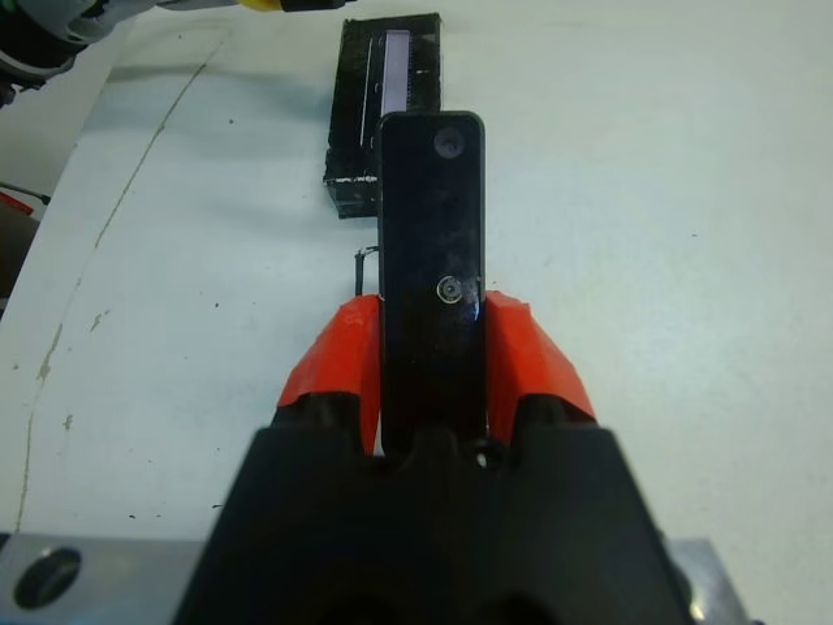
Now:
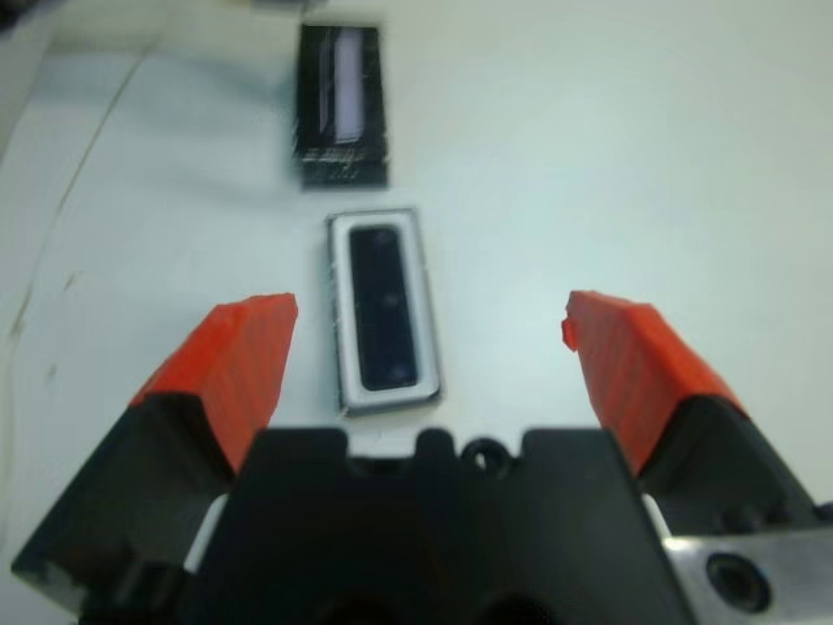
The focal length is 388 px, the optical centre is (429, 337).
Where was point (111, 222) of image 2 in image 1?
[142, 257]
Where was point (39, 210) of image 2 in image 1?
[80, 245]
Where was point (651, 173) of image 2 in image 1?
out of view
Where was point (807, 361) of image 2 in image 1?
out of view
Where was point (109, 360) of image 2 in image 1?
[120, 413]
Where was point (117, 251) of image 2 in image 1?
[144, 291]
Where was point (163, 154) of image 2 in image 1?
[201, 181]
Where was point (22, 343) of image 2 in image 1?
[45, 389]
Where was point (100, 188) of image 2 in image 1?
[138, 221]
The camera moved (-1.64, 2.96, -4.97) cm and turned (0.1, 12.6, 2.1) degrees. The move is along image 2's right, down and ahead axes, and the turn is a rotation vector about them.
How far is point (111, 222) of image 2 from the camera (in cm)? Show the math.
Match in image 1: (142, 257)
Lens distortion: small
Corrected for the turn = (142, 257) rotated by (-0.1, -12.6, -2.1) degrees = (-22, 254)
Shift in x = -22 − 111 = -133 px
Pixels from centre = -22 − 429 = -451 px
Depth = (focal length × move right − pixels from centre × move ahead) ÷ shift = (388 × (-1.64) − (-451) × (-4.97)) ÷ (-133) = (-636.32 − 2241.47) ÷ (-133) = -2877.79 ÷ (-133) = 21.6 cm
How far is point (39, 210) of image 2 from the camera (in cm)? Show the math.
Match in image 1: (80, 245)
Lens distortion: too large to triangulate
Depth ≈ 21.5 cm
